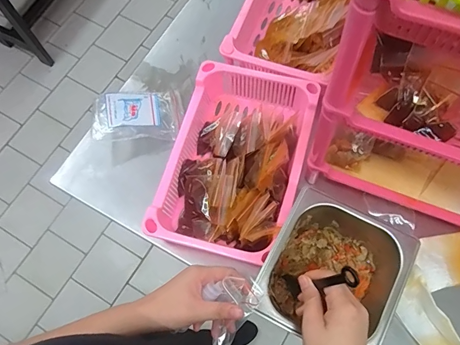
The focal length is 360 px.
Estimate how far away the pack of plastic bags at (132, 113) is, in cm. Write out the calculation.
Edge pixels: (94, 113), (183, 116)
Real span ≈ 15.0 cm
Span in the image = √((183 − 94)² + (116 − 113)²) = 89 px
Distance = focal length × real span / span in the image = 360 × 15.0 / 89 = 60.7 cm
